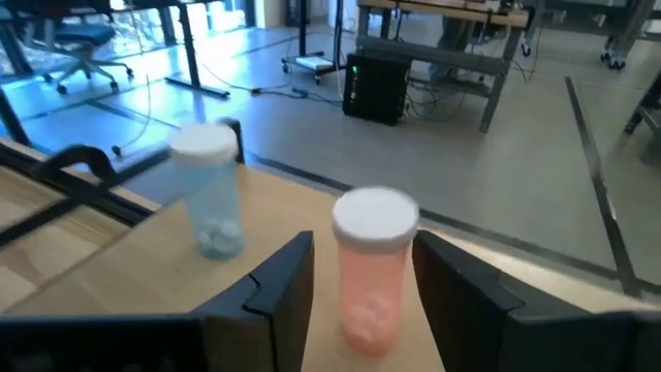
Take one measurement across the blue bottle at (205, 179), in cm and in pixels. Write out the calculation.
Physical size ~ 6.6 cm
Endpoints: (201, 123), (213, 260)
Size in the image = sqrt((213 - 201)**2 + (260 - 123)**2) = 138 px
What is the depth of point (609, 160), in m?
2.455
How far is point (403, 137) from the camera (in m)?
2.517
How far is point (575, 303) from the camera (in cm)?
15.6
